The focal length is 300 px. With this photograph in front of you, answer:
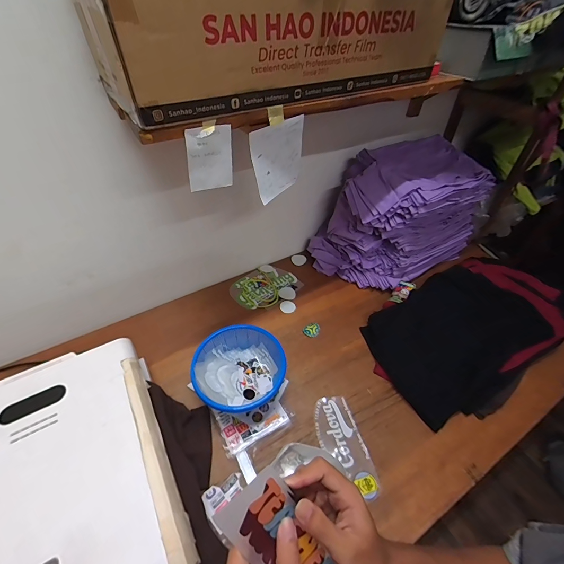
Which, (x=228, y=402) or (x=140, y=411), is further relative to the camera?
(x=228, y=402)

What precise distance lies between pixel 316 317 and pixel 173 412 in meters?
0.512

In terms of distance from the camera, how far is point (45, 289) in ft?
2.926

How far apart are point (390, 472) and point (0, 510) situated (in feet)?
2.527

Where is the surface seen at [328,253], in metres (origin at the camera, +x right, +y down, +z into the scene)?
(0.176, -0.109, 1.123)

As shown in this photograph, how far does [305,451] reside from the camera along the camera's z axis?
0.695 m

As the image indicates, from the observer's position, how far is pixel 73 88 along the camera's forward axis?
0.727m

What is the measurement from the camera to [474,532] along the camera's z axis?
1.236 meters

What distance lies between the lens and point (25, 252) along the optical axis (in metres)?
0.842

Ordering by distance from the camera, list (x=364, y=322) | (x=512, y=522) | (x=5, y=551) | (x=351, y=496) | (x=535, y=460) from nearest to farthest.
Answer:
(x=351, y=496) → (x=5, y=551) → (x=364, y=322) → (x=512, y=522) → (x=535, y=460)

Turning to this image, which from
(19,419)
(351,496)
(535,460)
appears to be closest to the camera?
(351,496)

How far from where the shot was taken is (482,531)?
1.241m

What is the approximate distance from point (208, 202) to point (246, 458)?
79.6cm

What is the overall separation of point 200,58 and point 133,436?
0.663 meters

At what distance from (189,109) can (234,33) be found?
0.116m

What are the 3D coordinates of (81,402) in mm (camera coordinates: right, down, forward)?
(-426, 256, 634)

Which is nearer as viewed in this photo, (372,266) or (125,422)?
(125,422)

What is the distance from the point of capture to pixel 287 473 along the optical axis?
0.694m

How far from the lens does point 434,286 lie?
1.027 m

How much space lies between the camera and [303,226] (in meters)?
1.203

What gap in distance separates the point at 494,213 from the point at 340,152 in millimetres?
679

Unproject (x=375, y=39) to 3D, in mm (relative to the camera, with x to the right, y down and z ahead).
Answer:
(165, -429, 528)
